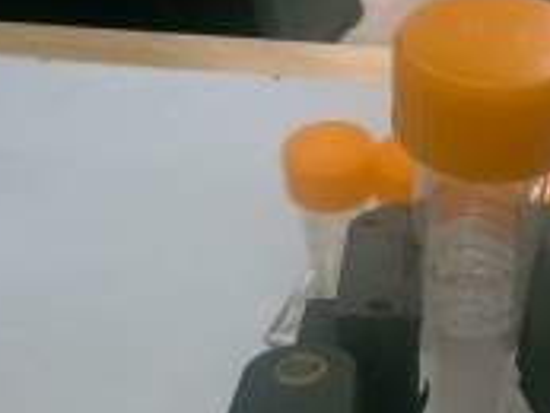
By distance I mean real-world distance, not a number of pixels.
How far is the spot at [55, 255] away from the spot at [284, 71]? 244 millimeters.
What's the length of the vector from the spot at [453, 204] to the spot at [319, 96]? 396 millimeters.
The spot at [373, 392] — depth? 74 millimeters.
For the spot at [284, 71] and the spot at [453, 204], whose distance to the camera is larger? The spot at [284, 71].
